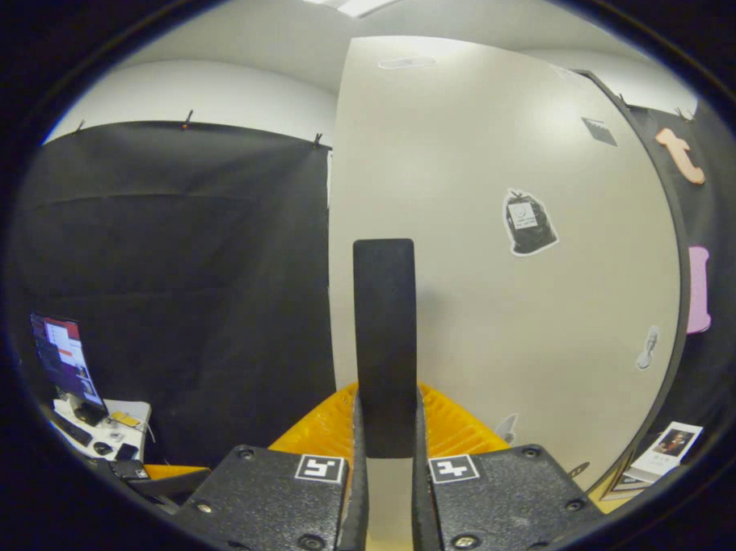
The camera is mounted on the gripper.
Prompt: Pixel (174,295): less than 31 centimeters from camera? (Y/N)
Response: N

Prompt: Depth ordering question: pixel (200,211) in front of pixel (414,383) relative to the camera? (Y/N)
Response: N

Prompt: If I'm looking through this camera, how far away is pixel (342,208) (centimetres)?
Response: 19.2 centimeters

